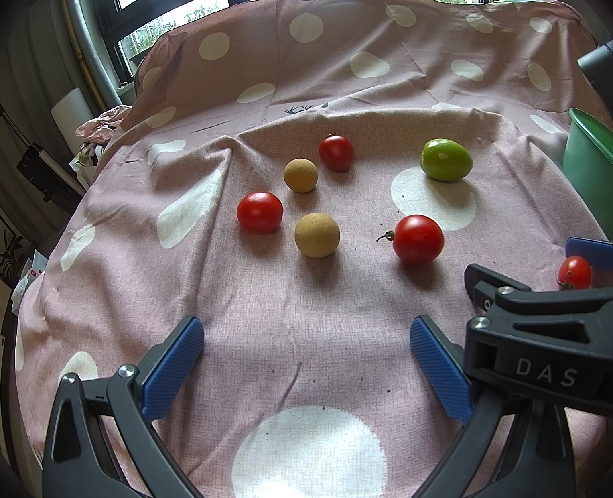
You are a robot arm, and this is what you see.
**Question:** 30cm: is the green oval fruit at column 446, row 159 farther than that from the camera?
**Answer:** no

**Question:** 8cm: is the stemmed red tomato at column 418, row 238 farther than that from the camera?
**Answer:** yes

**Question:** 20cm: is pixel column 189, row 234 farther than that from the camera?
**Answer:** no

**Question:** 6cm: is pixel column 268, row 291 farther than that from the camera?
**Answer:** yes

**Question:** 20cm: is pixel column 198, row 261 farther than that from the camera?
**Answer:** no

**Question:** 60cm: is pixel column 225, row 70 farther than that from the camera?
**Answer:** no

